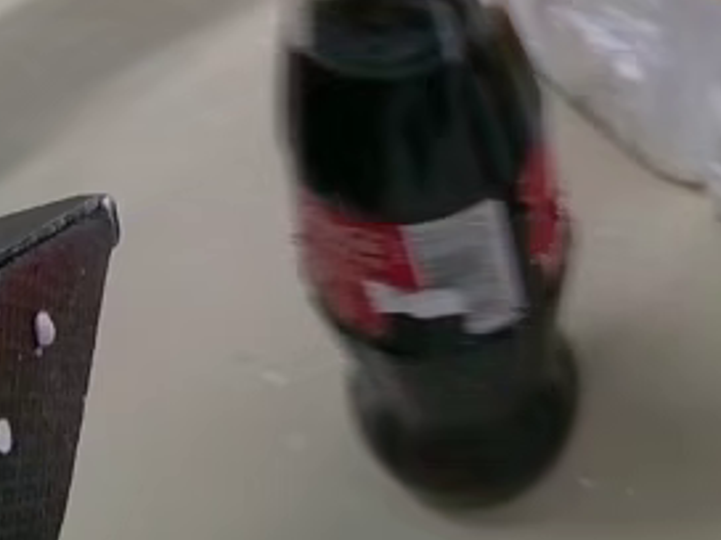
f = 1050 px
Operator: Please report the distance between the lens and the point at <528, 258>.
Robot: Approximately 20.4 centimetres.
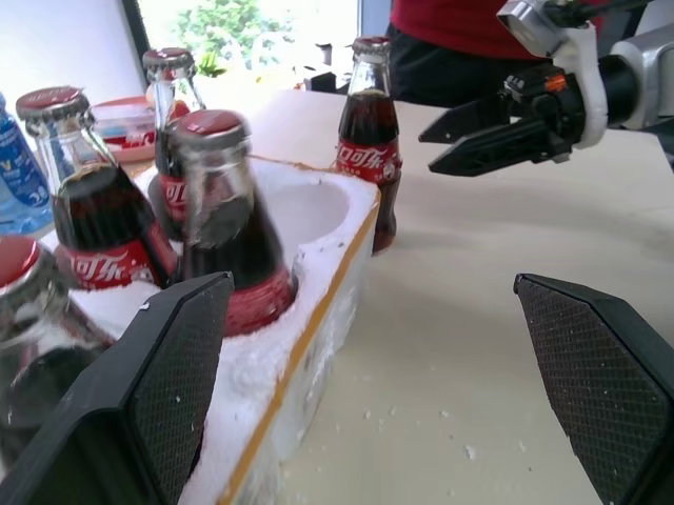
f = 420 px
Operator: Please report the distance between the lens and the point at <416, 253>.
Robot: Approximately 38.0 centimetres.
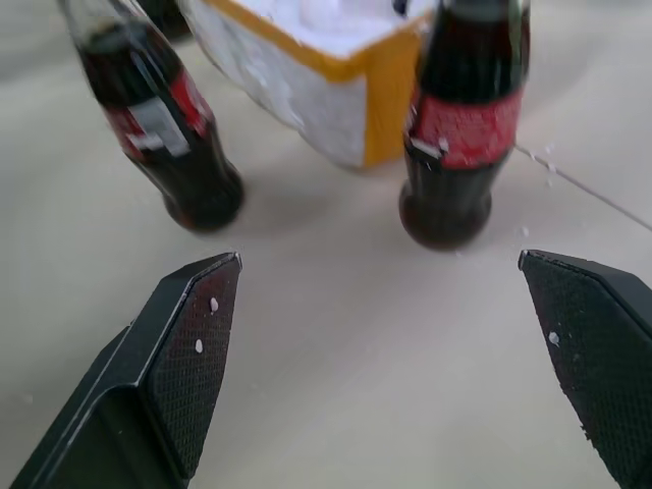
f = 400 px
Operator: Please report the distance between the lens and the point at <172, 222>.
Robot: Approximately 30.2 centimetres.
